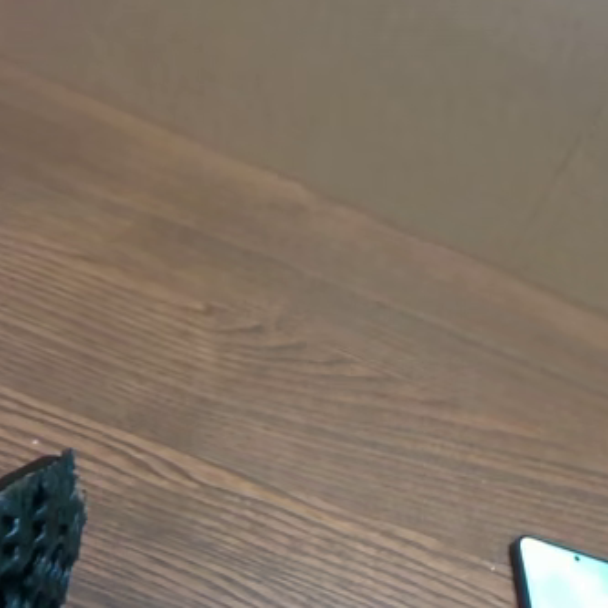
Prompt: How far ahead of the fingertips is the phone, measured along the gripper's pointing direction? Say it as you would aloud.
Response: fourteen centimetres

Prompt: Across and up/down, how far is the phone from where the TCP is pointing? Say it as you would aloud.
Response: right eleven centimetres, down twenty-one centimetres

